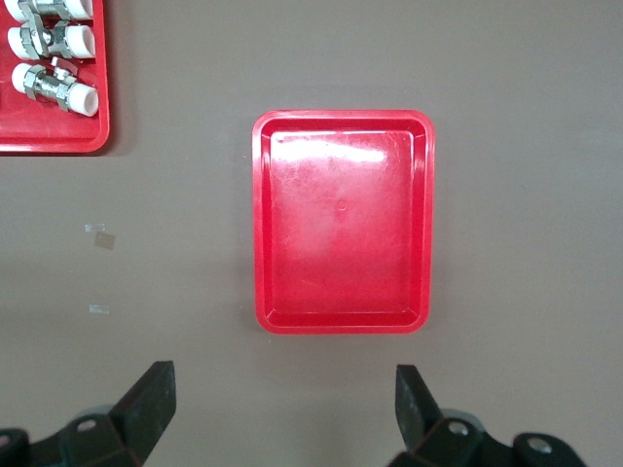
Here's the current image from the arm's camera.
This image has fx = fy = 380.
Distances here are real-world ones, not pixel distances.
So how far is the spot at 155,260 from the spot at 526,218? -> 58.5 cm
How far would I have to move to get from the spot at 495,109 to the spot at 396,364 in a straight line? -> 42.7 cm
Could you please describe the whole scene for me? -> A plain grey surface is seen from above, with an empty red tray in the middle and part of another red tray at the top left holding metal fittings with white ends. Two black gripper fingers reach in from the bottom edge, and a few small bits of tape or similar scraps are on the surface at the left.
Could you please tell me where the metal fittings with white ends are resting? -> In the red tray at the top left
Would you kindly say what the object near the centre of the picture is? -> An empty red tray
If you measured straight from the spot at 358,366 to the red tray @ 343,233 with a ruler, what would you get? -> 21.9 cm
